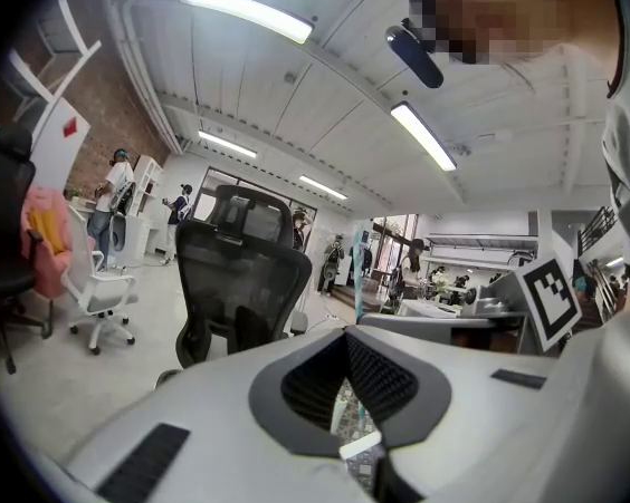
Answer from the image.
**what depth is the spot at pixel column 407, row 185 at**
Along the camera's viewing axis, the spot at pixel column 407, row 185 is 289.7 cm out.

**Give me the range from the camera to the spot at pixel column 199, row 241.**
The z-distance from the camera to the spot at pixel column 199, row 241 is 49.8 cm.

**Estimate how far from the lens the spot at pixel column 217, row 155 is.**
The estimated depth of the spot at pixel column 217, row 155 from the camera is 366.6 cm.

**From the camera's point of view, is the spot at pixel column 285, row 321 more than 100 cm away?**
no

